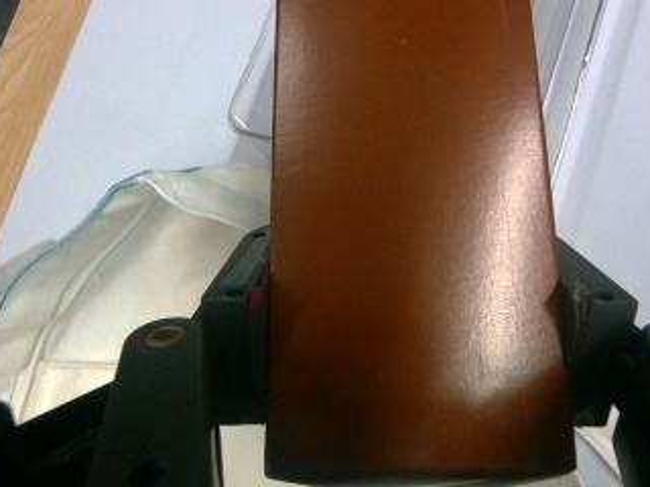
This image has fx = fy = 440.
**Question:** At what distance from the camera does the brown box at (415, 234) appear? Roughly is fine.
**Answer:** approx. 85 mm

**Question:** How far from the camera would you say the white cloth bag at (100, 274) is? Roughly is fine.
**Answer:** approx. 228 mm

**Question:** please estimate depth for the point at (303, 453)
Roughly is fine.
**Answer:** approx. 78 mm

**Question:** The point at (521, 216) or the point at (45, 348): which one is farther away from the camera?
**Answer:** the point at (45, 348)

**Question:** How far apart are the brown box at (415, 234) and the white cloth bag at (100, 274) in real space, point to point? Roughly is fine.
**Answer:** approx. 193 mm

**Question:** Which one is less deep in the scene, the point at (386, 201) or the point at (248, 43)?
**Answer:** the point at (386, 201)

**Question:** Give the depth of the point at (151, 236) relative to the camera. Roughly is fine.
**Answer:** approx. 252 mm

